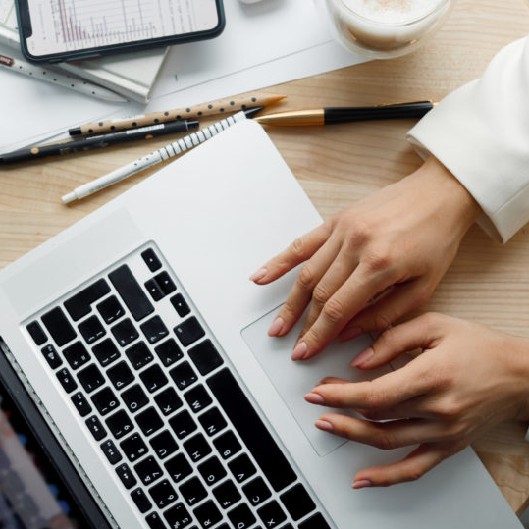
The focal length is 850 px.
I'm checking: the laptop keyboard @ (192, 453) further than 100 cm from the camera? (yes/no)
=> No
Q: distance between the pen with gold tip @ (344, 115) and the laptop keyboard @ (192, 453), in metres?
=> Around 0.261 m
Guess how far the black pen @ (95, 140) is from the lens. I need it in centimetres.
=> Around 61.3 cm
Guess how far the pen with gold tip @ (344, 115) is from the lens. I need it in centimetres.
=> Around 60.7 cm
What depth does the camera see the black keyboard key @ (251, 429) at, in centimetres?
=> Around 57.7 cm
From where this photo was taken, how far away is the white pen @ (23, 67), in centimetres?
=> Around 61.7 cm
